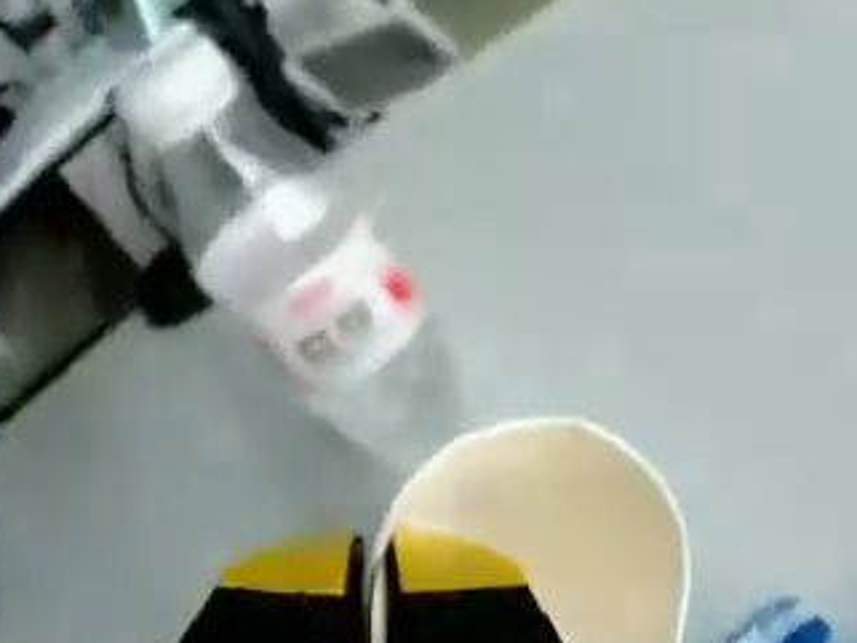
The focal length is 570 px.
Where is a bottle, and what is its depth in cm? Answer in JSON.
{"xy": [276, 244], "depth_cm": 15.0}
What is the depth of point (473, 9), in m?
2.518
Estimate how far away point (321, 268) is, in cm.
15.5
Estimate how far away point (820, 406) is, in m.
0.149
